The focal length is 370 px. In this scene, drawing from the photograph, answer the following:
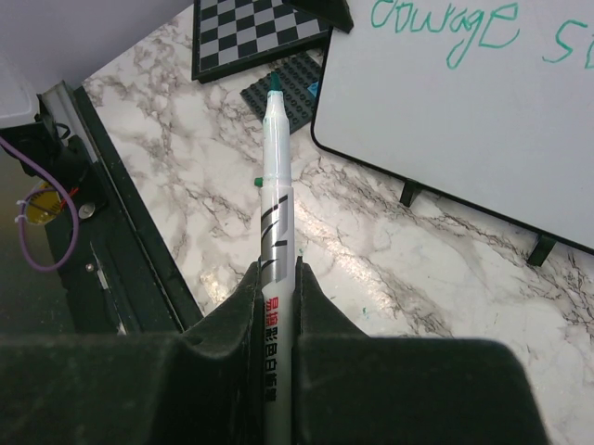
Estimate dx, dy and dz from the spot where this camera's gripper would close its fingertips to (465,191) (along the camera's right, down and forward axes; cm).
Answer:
(18.3, -5.5, 23.9)

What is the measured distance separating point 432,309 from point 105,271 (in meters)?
0.439

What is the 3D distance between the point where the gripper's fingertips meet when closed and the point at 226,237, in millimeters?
351

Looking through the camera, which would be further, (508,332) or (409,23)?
(409,23)

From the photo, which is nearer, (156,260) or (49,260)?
(156,260)

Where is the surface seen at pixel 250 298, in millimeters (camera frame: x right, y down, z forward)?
(-14, 21, 103)

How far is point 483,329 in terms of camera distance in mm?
361

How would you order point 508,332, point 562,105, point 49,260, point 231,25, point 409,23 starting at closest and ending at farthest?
point 562,105, point 508,332, point 409,23, point 49,260, point 231,25

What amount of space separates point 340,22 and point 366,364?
1.527 feet

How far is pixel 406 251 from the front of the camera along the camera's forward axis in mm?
415

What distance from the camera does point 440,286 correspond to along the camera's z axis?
1.279ft

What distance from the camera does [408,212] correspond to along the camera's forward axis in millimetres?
435

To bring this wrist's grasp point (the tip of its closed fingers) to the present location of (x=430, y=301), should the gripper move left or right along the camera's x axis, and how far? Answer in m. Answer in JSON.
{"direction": "right", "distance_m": 0.145}

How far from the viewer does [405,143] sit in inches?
16.42

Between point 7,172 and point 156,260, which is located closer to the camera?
point 156,260

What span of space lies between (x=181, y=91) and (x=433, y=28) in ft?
1.460

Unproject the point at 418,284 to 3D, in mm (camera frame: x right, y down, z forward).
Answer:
(129, 65, 397)

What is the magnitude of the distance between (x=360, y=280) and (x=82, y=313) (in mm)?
379

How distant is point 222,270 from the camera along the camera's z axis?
1.537 ft

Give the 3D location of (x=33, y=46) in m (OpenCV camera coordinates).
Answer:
(-0.514, -0.344, 0.697)

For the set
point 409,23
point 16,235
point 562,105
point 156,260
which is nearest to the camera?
point 562,105

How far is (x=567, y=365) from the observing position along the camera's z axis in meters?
0.330

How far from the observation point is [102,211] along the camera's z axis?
22.42 inches

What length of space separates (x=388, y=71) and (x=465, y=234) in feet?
0.667

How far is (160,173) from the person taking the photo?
0.574 metres

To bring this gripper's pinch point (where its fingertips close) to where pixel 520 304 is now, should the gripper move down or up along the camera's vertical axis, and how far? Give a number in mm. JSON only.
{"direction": "down", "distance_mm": 61}

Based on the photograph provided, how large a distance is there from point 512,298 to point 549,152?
0.482ft
